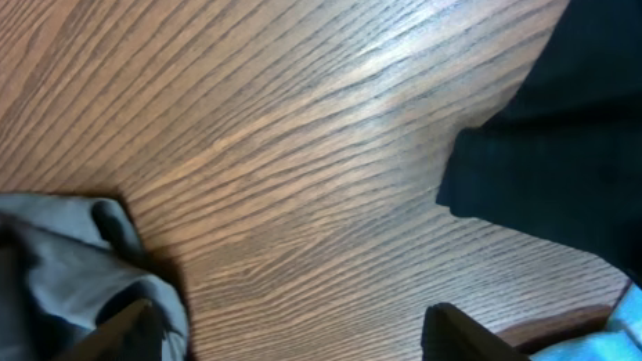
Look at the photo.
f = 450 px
**Estimate the distance between the camera and the spot at (11,224). Report lengths in inches.**
Around 12.5 inches.

**What's the z-distance of the spot at (199,97) from the camera in inches?**
Approximately 9.5 inches.

**Along the viewing direction, how far away is the spot at (300,139) in inches?**
Its depth is about 9.1 inches.

**Compared with the spot at (208,304), is the spot at (635,213) closer to the camera? (yes/no)**
yes

**Has the spot at (165,15) got more than 3.8 inches of space between it and the camera? (yes/no)**
yes

**Depth of the spot at (509,46) from the viewer in inches?**
It's roughly 7.4 inches from the lens.

